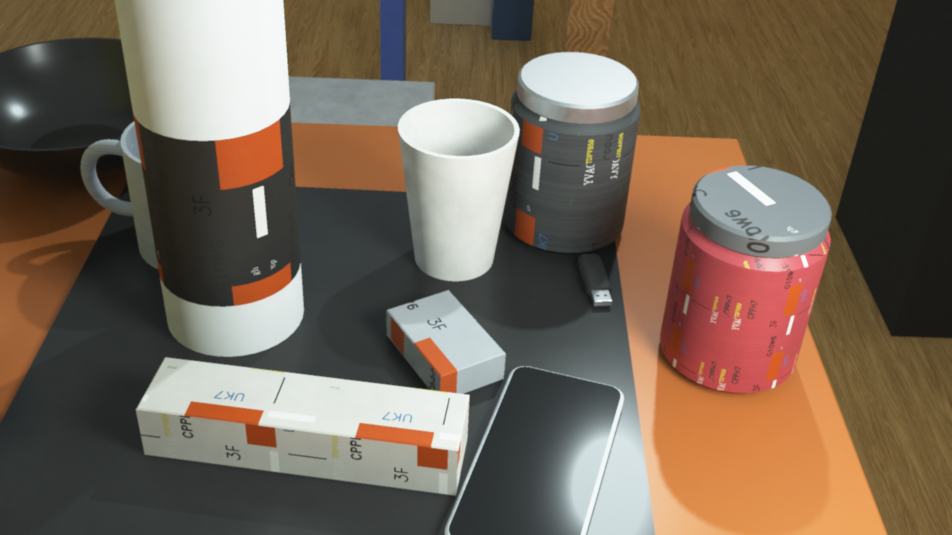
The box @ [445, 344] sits 66.9 cm from the camera.
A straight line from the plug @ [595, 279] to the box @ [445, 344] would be 13.4 cm long.
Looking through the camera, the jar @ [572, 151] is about 73.0 cm away.
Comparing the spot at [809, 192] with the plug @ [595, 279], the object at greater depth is the plug @ [595, 279].
